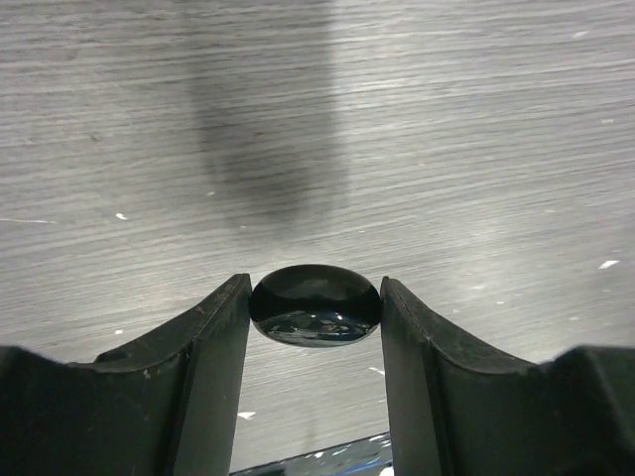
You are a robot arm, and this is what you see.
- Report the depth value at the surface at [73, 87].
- Looks like 121 millimetres.
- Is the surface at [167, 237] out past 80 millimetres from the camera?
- yes
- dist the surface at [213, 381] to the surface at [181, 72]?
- Just about 96 millimetres.
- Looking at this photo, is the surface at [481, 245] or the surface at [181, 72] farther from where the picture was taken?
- The surface at [481, 245], by depth.
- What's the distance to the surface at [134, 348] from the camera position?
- Around 78 millimetres.
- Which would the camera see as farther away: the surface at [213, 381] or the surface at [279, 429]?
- The surface at [279, 429] is the farther one.
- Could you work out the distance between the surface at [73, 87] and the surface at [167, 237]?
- The distance is about 66 millimetres.
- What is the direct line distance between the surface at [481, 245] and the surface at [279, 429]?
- 214 millimetres
